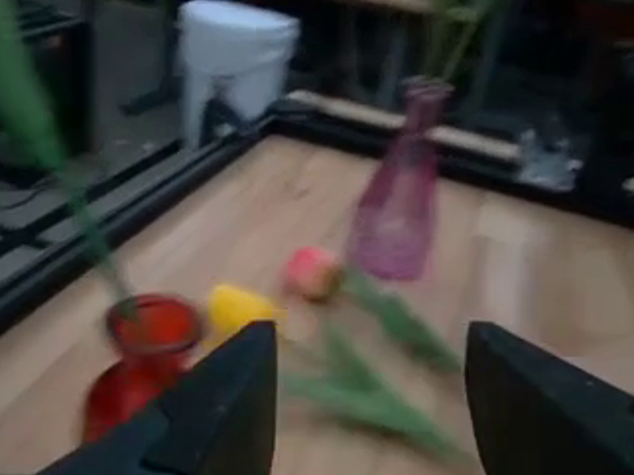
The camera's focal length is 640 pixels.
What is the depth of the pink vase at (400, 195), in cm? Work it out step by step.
True size ≈ 15.1 cm
Opposite edges: (381, 276), (428, 79)
Size in pixels = √((428 − 381)² + (276 − 79)²) = 203 px
Depth = focal length × true size / size in pixels = 640 × 15.1 / 203 = 47.6 cm
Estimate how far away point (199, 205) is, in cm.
55.3
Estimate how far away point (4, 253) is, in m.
1.891
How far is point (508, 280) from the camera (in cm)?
52.7
